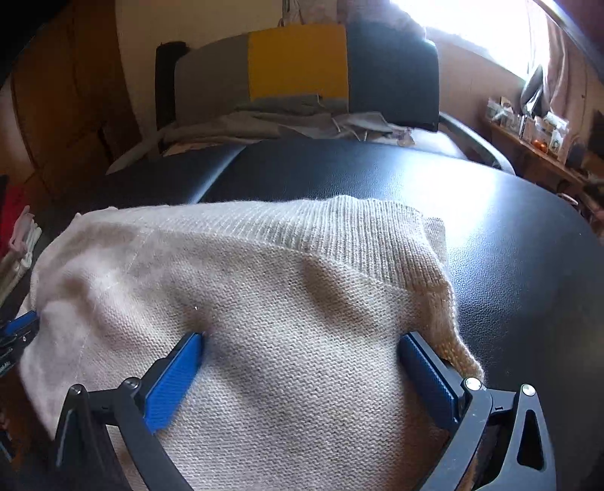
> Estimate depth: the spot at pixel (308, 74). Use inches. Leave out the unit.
25.2
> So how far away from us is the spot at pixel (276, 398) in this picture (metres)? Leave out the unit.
0.081
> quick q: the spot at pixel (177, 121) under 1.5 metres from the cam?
yes
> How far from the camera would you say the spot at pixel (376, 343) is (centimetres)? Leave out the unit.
9.7
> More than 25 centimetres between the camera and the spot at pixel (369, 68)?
yes
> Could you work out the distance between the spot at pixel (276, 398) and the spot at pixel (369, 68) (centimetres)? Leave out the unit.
95.7
